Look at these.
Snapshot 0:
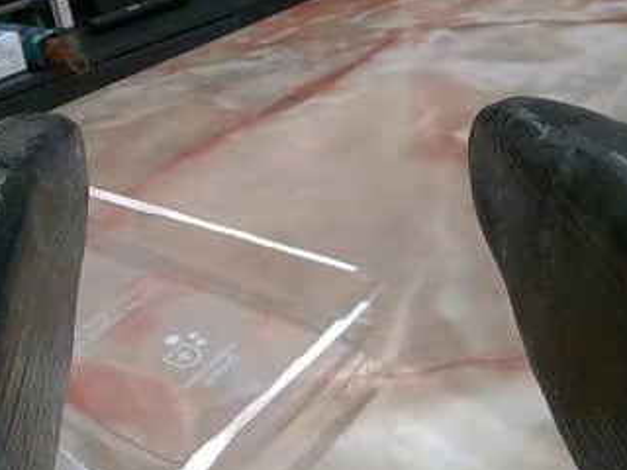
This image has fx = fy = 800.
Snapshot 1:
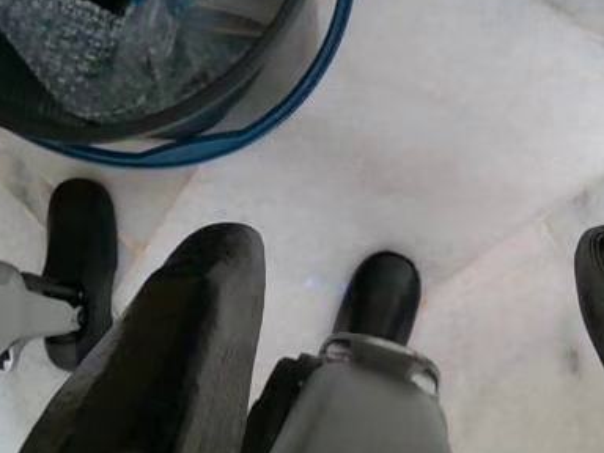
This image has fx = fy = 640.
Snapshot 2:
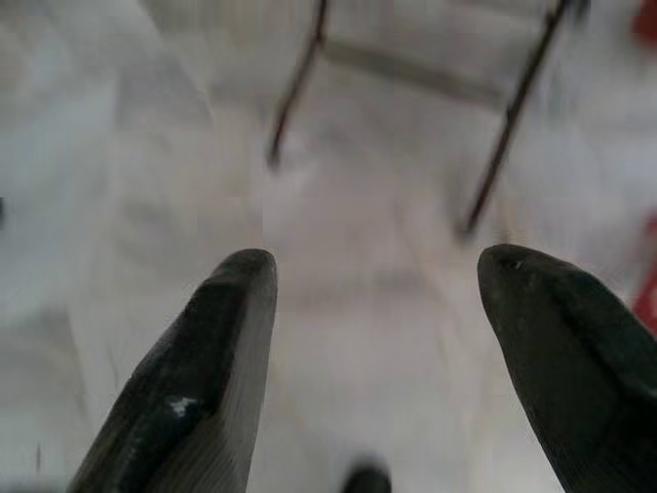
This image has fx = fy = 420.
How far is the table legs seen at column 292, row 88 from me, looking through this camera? The camera is 881 millimetres from the table legs seen at column 292, row 88.
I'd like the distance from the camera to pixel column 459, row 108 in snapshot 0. Maybe 389 millimetres.
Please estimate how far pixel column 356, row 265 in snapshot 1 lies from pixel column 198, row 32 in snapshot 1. Looks like 270 millimetres.
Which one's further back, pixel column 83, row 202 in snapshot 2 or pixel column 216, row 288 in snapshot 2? My answer is pixel column 83, row 202 in snapshot 2.
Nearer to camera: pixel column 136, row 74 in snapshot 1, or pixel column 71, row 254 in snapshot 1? Pixel column 136, row 74 in snapshot 1 is closer to the camera.
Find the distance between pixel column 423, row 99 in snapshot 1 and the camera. About 613 millimetres.
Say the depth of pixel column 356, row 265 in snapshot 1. It's about 631 millimetres away.
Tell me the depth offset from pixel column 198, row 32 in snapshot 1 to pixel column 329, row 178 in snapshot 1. Around 139 millimetres deeper.
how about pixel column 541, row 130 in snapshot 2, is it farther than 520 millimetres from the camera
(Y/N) Y
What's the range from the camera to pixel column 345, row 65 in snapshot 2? About 893 millimetres.
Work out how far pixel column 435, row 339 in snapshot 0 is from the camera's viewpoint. Approximately 240 millimetres.
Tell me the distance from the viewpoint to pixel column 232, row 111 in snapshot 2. 890 millimetres or so.
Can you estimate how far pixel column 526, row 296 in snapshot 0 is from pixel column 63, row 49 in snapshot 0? I get 1080 millimetres.
